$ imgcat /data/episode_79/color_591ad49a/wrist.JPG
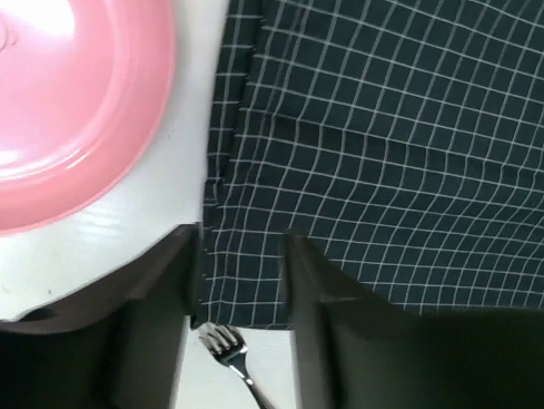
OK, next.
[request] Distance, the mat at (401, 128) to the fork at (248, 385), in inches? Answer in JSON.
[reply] {"estimate_in": 9.2}
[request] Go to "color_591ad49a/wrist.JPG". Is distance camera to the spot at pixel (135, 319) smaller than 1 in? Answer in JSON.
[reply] {"estimate": false}
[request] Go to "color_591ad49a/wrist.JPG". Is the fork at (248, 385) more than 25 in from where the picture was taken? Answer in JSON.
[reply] {"estimate": false}
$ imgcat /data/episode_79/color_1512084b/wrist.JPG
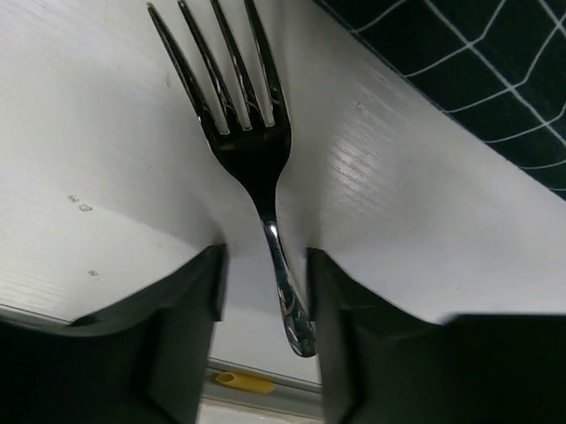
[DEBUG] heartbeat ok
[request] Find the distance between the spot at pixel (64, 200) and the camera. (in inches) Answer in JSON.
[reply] {"estimate_in": 5.0}
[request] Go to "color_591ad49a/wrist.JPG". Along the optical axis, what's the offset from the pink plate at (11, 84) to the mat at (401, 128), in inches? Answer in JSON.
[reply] {"estimate_in": 3.2}
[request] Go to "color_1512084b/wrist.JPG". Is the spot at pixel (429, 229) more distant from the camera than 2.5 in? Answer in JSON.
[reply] {"estimate": true}
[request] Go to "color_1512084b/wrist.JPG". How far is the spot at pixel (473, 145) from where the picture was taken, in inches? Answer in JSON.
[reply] {"estimate_in": 4.7}
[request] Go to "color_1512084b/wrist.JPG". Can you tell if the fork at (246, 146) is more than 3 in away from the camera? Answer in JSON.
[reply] {"estimate": true}
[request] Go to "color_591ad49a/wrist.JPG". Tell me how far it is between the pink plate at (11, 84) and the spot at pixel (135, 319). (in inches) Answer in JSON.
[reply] {"estimate_in": 7.6}
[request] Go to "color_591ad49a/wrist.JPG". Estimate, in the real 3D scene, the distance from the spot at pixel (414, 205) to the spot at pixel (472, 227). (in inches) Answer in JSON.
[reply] {"estimate_in": 2.7}
